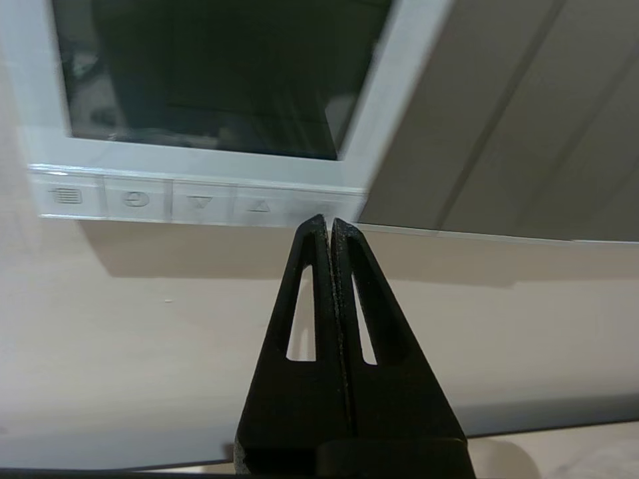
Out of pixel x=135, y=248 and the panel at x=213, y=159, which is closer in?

the panel at x=213, y=159

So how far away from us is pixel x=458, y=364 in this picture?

25.9 cm

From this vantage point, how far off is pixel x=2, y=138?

10.9 cm

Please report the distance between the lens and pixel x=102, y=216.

11.2 cm

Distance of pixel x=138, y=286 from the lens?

15.9 cm

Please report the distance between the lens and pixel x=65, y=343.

17.5 cm

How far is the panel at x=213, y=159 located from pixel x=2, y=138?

5.8 cm

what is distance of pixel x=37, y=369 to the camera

18.4 cm

